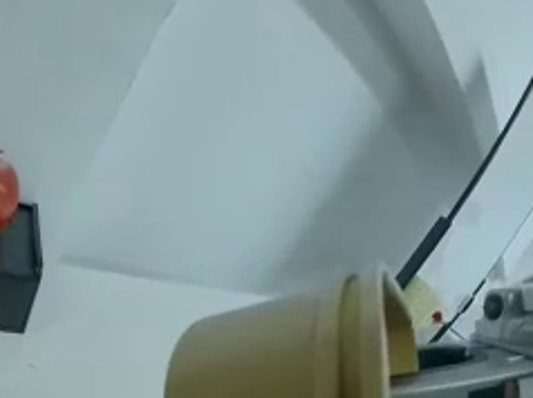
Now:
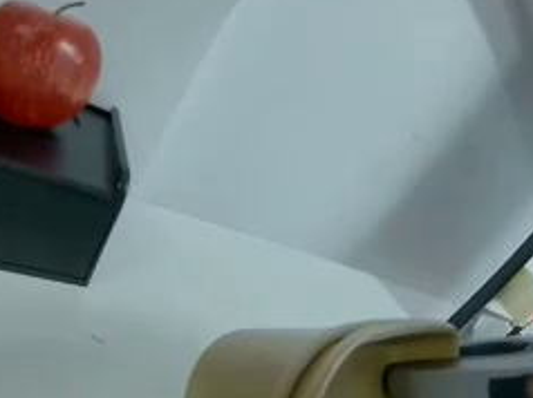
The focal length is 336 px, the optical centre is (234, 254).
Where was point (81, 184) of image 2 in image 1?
[12, 272]
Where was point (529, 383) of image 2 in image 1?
moved
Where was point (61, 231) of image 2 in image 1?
[3, 299]
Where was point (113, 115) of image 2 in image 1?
[33, 210]
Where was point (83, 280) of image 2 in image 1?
[21, 329]
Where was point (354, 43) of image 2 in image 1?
[239, 107]
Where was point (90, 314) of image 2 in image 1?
[27, 352]
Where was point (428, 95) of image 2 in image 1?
[314, 138]
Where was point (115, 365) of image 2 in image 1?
[43, 382]
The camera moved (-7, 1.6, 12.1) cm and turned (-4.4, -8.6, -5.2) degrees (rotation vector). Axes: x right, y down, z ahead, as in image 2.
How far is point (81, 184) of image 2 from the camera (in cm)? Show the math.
Same point in image 1: (12, 272)
Lens distortion: too large to triangulate
Estimated depth ≈ 17.0 cm
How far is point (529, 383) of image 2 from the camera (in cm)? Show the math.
Same point in image 1: it moved, so can't triangulate
Estimated depth ≈ 11.5 cm
